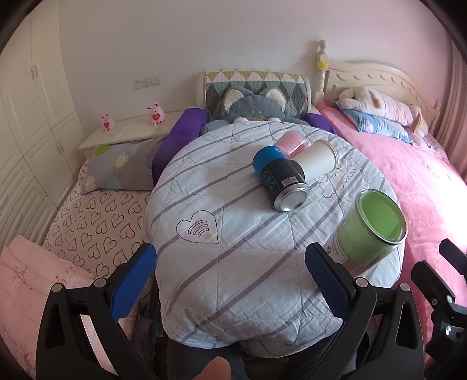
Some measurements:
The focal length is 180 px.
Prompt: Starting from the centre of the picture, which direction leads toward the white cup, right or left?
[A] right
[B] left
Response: A

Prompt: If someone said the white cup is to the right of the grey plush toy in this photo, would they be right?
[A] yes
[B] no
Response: A

